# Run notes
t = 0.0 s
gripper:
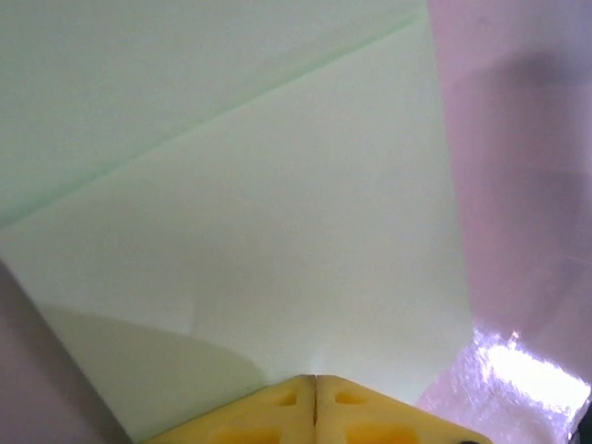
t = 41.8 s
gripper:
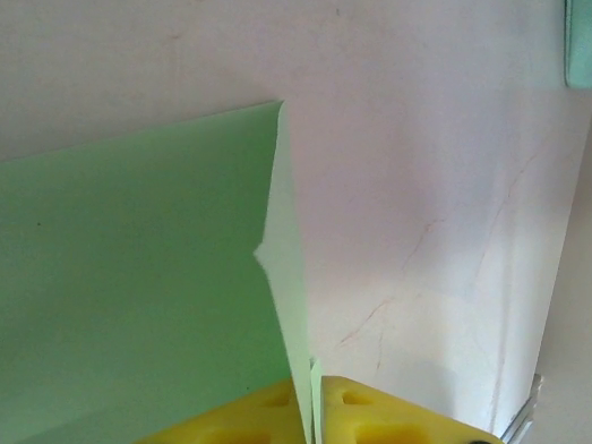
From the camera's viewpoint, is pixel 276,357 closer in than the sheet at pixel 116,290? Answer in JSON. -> {"result": false}
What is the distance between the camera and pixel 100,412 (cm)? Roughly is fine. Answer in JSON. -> {"result_cm": 11}
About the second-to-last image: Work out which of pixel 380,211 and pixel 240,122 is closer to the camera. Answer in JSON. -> {"result": "pixel 240,122"}
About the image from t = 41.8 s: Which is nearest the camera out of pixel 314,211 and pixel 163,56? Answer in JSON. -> {"result": "pixel 163,56"}
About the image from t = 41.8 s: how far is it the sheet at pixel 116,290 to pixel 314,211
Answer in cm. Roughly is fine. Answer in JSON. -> {"result_cm": 8}
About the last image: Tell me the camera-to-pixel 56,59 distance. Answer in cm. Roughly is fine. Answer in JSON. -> {"result_cm": 9}
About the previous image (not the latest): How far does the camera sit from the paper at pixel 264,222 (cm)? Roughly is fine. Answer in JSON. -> {"result_cm": 9}
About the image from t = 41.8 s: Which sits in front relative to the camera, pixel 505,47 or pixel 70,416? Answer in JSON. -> {"result": "pixel 70,416"}
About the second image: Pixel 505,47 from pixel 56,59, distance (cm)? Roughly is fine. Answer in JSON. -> {"result_cm": 26}
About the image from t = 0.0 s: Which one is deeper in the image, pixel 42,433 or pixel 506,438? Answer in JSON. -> {"result": "pixel 506,438"}
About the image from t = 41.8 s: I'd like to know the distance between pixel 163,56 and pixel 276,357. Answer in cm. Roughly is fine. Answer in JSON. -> {"result_cm": 10}
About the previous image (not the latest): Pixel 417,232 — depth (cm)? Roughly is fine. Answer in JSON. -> {"result_cm": 12}
